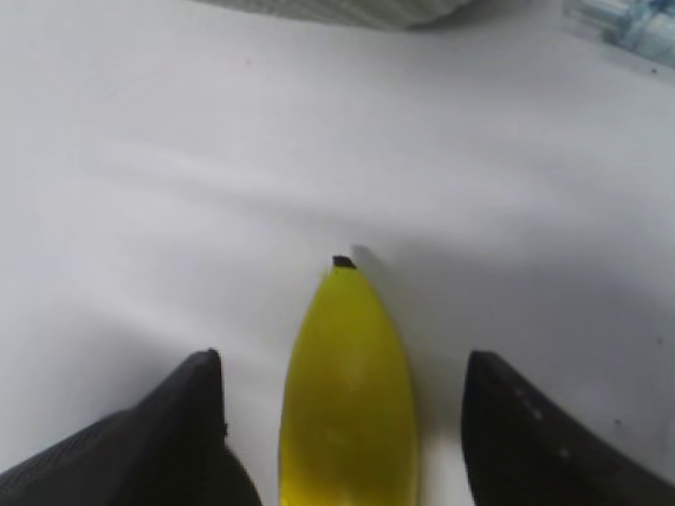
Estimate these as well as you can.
What distance separates the surface at <667, 325> from the camera in inches? Number only.
=> 5.4
How far is the surface at <109, 433> from where the picture was taken in inches? Number only.
=> 3.4
Distance from the banana at pixel <350, 419> to the surface at <284, 326> in inches? Number only.
=> 1.7
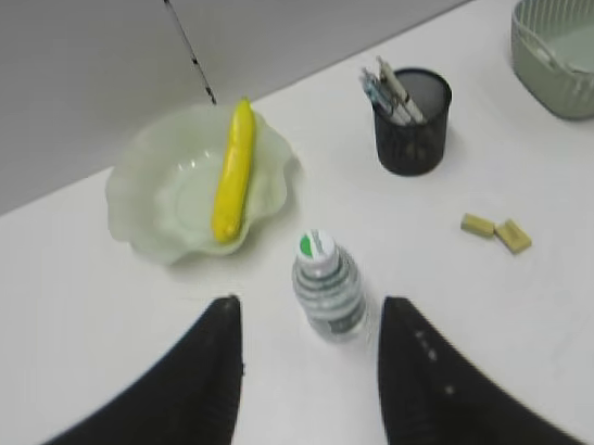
What distance separates the surface at <156, 115> from the camera in inches? Number only.
=> 26.1
How far is the bottle at pixel <330, 288> from where the picture was taken in inches? Number only.
=> 16.9
Distance from the surface at <588, 114> to the bottle at pixel <330, 288> in inches? Number only.
=> 15.0
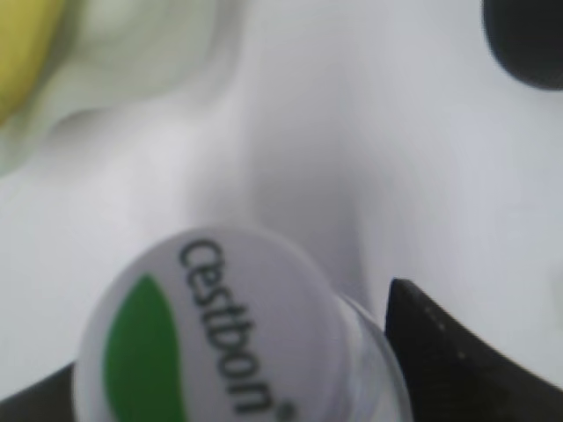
What distance separates the surface at <438, 161> from the camera in inches? Number only.
=> 8.1
How far is the surface at <449, 229> from where the picture was taken in inches? Number only.
=> 8.4
Distance from the surface at <449, 328> to the surface at <37, 275> in inches? Number only.
=> 7.2
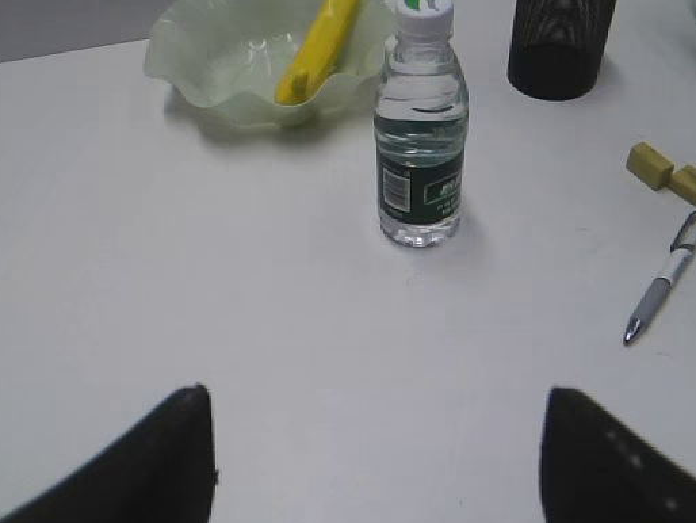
What distance separates the bottle at pixel <423, 123> from the camera in inches? Number only.
=> 15.3
How far is the surface at <6, 438> from where the picture was taken in inches? Number only.
=> 15.3
Distance from the bottle at pixel <423, 123> to the surface at <6, 438> in inches? Number only.
=> 11.8
